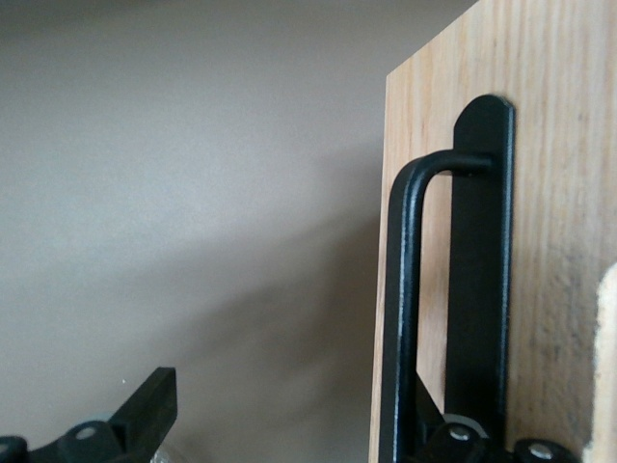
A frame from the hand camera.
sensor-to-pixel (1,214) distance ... 30.1 centimeters.
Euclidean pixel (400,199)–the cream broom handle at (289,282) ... Not in view.
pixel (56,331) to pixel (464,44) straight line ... 35.9 centimeters.
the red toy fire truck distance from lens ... Not in this picture.
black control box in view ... False.
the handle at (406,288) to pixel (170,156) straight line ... 28.2 centimeters.
